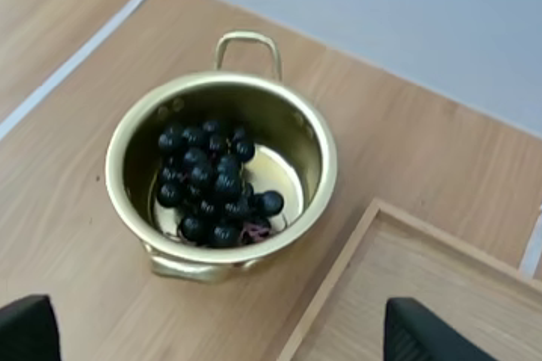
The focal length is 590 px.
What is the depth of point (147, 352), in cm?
40.0
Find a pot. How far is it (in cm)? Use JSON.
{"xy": [295, 162], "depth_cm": 42.6}
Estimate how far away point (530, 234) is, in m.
0.448
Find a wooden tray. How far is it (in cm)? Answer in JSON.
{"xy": [514, 316], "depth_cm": 40.9}
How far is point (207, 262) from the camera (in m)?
0.340
